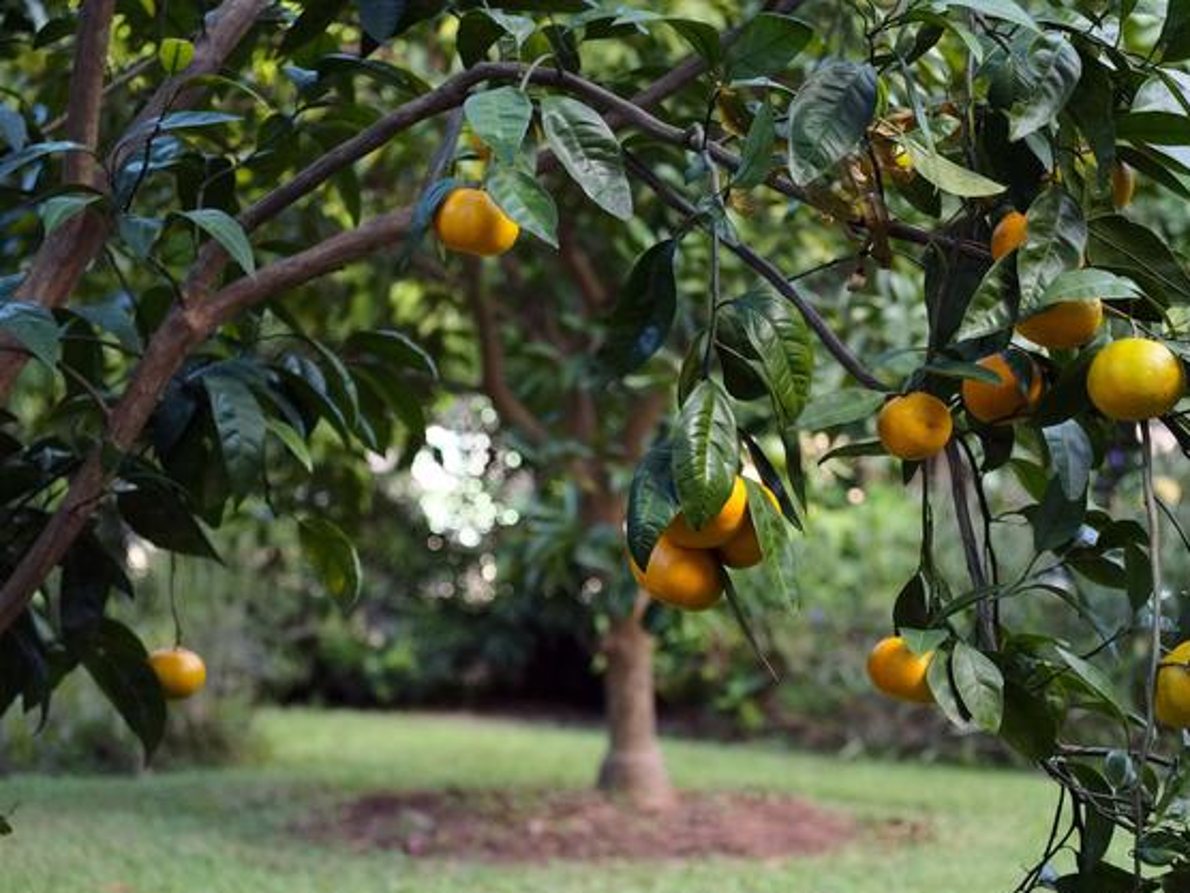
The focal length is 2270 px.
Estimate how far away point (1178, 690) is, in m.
1.677
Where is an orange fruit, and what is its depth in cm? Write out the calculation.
Position in the image: (1135, 380)
Endpoints: (1086, 384), (1182, 377)
Size in the image = √((1182 − 1086)² + (384 − 377)²) = 96 px
True size ≈ 6.8 cm
Distance from the camera = focal length × true size / size in the image = 2270 × 6.8 / 96 = 160.8 cm
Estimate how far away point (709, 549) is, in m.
1.719
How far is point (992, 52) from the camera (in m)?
1.759
